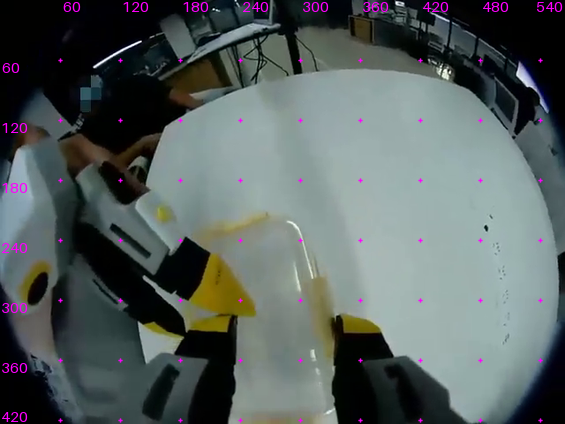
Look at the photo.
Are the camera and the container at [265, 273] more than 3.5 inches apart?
yep
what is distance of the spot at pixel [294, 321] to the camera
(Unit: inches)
~7.0 inches
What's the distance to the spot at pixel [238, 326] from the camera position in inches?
~7.3 inches
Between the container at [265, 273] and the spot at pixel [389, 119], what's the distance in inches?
~13.1 inches
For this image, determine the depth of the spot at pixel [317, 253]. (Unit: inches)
~7.9 inches
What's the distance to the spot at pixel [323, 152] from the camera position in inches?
~9.8 inches
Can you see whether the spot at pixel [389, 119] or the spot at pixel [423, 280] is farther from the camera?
the spot at pixel [389, 119]
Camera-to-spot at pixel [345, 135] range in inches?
~10.1 inches
